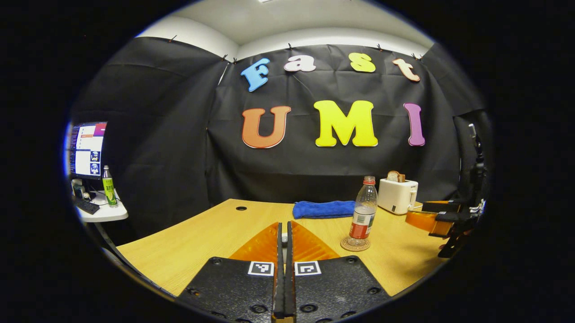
How far from pixel (320, 189) is pixel (221, 229)?
a. 503 millimeters b. 2284 millimeters c. 1072 millimeters d. 236 millimeters
-> a
camera to pixel (311, 172) distance pls
a. 227 millimeters b. 481 millimeters c. 330 millimeters d. 699 millimeters
-> d
Does the camera see pixel (320, 189) from a shorter distance than pixel (241, 169)?
a. No b. Yes
-> b
Which sits in front relative to the camera, pixel (372, 156) or pixel (289, 84)?
a. pixel (372, 156) b. pixel (289, 84)
-> a
